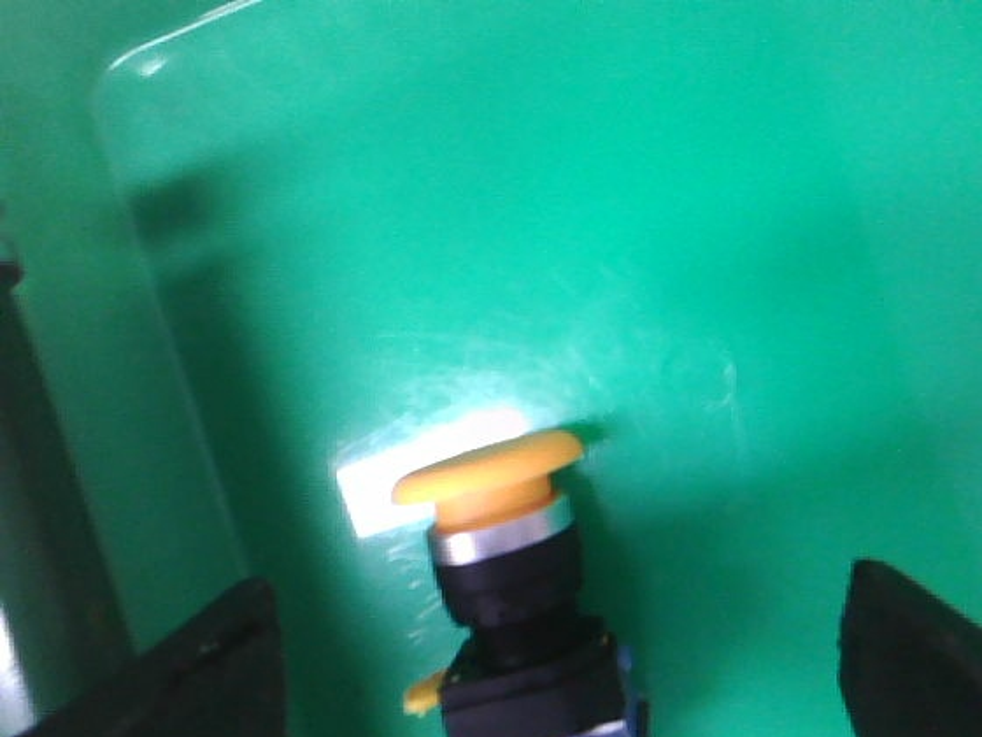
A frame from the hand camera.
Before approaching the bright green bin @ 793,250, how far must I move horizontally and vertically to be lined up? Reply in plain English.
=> Correction is 48 mm right and 35 mm up.
